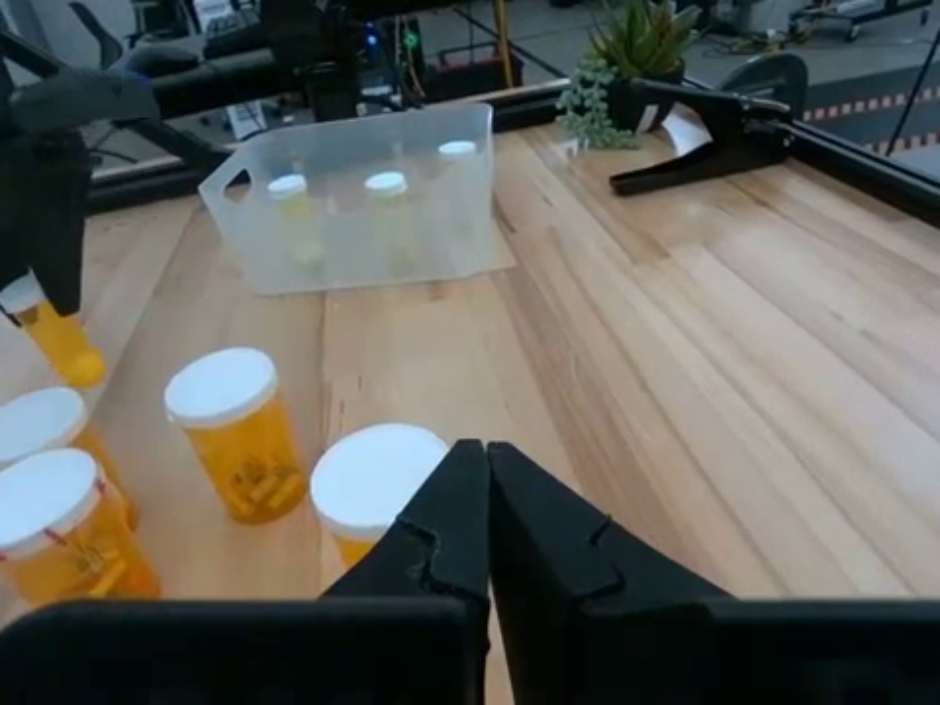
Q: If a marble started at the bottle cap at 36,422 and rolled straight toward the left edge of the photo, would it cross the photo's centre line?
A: No.
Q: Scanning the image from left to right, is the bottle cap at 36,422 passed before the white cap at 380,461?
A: Yes.
